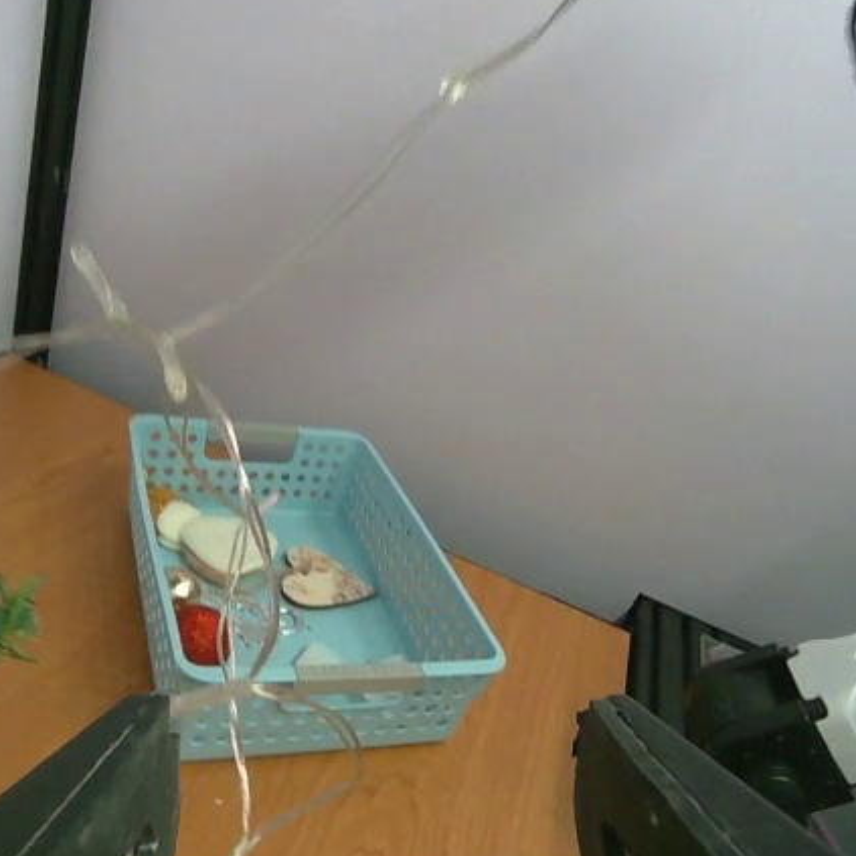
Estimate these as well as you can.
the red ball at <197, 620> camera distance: 50.4cm.
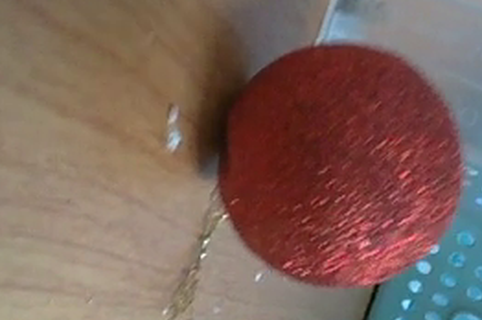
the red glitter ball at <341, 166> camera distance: 12.6cm.
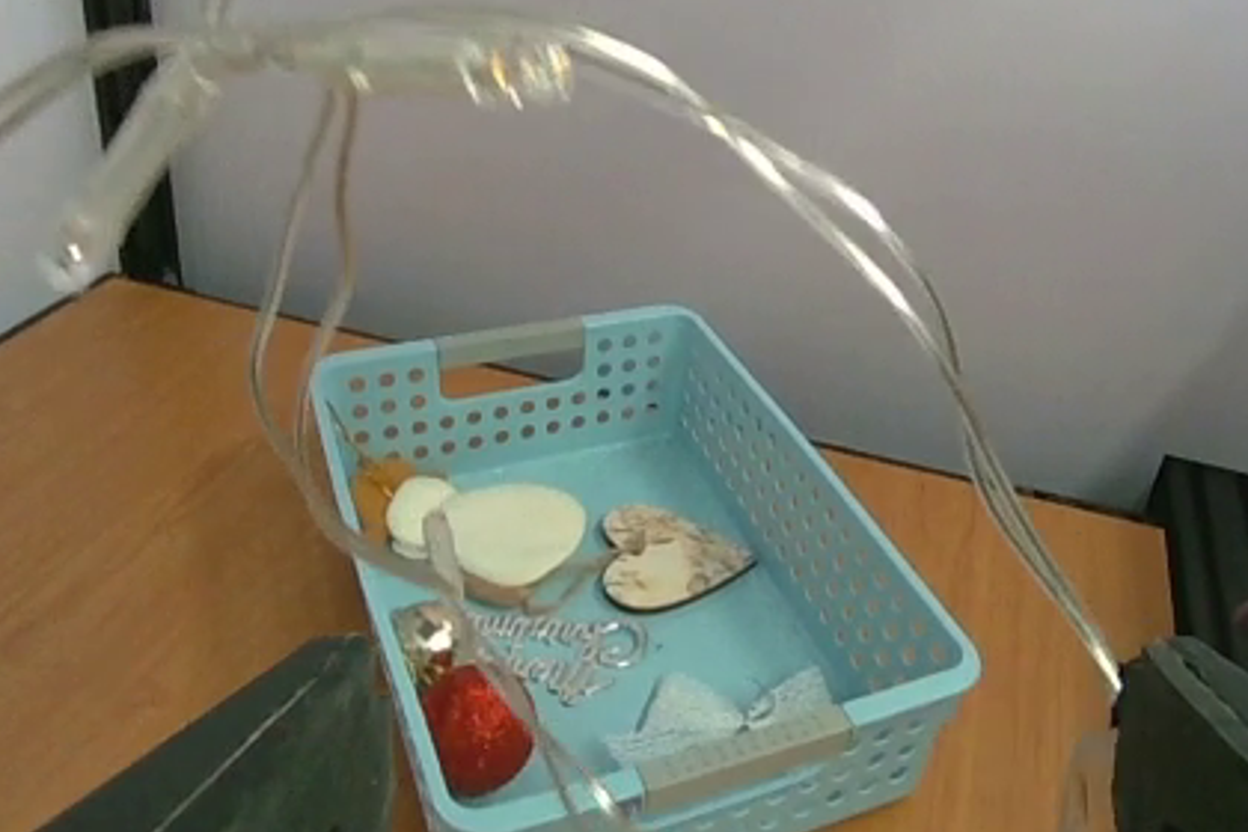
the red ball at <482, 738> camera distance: 44.2cm.
